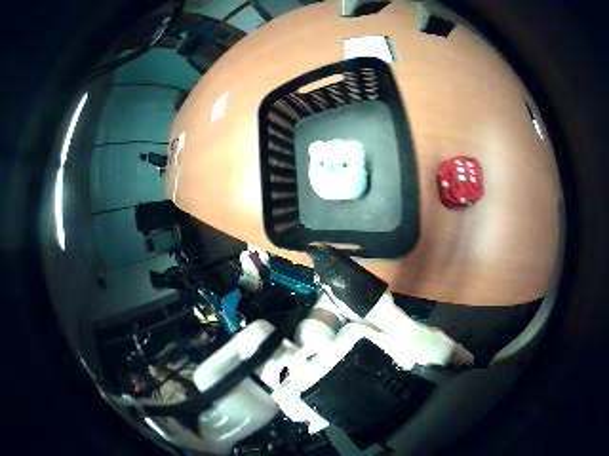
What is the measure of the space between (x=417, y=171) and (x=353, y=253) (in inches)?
6.22

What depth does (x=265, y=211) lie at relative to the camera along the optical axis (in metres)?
0.313

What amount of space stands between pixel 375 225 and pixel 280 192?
248 millimetres

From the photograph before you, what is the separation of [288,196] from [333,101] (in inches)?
11.07

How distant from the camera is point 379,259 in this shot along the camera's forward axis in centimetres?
19.2

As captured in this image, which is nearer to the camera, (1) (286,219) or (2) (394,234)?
(2) (394,234)

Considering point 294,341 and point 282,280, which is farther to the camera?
point 282,280

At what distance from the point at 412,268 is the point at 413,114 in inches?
14.49

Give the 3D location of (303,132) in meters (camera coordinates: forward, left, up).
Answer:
(0.367, -0.003, 0.265)

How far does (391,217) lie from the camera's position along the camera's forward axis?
0.293 metres

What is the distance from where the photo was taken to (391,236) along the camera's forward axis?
0.876ft

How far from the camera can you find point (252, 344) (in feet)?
0.647

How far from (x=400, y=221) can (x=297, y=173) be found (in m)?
0.296

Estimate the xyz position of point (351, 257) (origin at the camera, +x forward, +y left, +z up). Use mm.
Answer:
(214, -76, -53)

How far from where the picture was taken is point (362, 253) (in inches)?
8.64

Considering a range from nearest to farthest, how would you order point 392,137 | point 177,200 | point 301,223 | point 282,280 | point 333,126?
point 392,137 → point 333,126 → point 301,223 → point 282,280 → point 177,200

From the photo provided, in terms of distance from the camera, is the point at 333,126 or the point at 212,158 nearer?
the point at 333,126

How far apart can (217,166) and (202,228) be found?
2.807 m

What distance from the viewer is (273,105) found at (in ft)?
0.947

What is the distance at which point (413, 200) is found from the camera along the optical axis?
0.182 m

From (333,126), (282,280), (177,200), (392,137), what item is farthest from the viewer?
(177,200)

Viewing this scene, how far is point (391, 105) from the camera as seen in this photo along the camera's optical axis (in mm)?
213

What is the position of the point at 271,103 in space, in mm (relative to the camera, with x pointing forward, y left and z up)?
(282, 78, 300)
